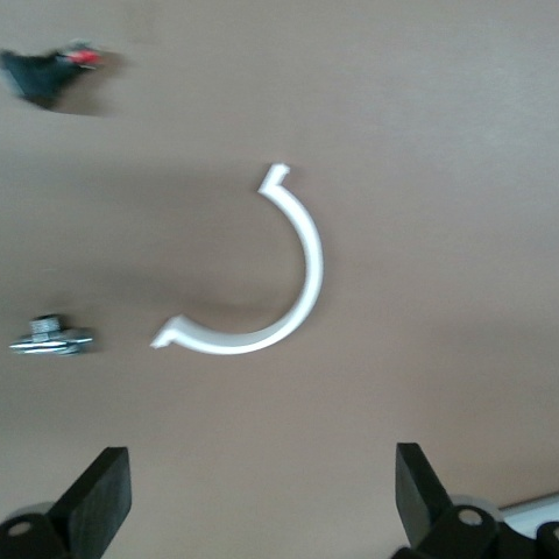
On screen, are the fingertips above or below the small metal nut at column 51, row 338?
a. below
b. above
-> a
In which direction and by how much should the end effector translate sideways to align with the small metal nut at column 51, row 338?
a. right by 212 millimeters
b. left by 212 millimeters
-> b
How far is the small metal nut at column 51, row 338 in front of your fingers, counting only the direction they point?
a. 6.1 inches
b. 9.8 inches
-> b
